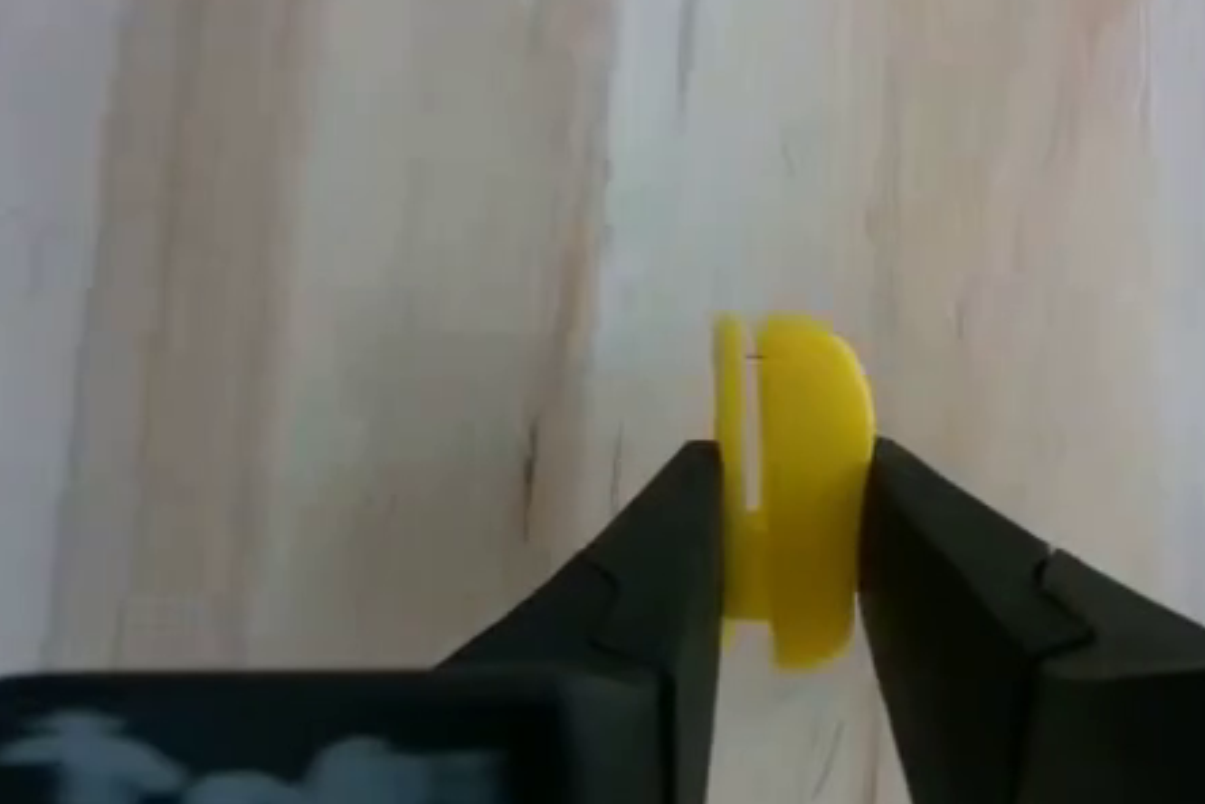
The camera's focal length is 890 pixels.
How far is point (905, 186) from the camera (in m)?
0.140
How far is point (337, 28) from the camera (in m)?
0.131
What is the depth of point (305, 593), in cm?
12.3
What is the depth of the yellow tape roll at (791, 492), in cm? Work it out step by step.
Real size: about 4.1 cm
Edges: (795, 316), (795, 669)
Size in pixels = 669 - 316 = 353 px
Distance = focal length * real size / size in pixels = 890 * 4.1 / 353 = 10.3 cm
